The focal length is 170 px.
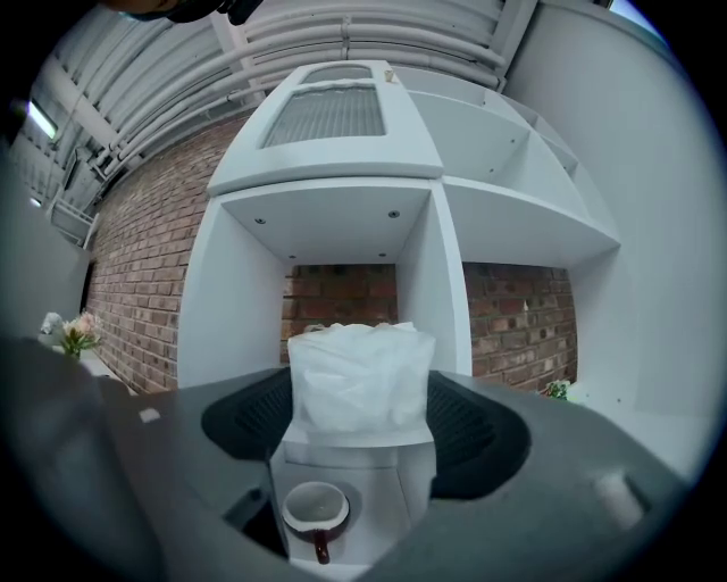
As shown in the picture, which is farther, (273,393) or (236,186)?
(236,186)

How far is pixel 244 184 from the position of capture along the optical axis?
16.6 cm

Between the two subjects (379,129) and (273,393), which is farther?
(379,129)

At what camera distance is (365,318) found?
0.440 metres

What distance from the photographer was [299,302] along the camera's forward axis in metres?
0.450

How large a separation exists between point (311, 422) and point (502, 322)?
0.594 m

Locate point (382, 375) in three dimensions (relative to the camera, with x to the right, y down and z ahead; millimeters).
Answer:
(11, 46, 83)

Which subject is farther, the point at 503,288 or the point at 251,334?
the point at 503,288

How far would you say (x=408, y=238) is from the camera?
261mm

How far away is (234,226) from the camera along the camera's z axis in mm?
197

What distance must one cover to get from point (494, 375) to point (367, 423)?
549mm

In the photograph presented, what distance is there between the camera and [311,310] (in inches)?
17.51

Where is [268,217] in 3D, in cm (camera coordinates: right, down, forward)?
(-12.4, -9.4, 20.6)

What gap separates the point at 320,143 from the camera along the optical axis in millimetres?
168

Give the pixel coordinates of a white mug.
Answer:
(314, 510)

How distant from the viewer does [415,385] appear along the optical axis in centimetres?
8.4

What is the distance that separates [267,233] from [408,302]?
25.1 centimetres

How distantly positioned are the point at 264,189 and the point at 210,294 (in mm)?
137
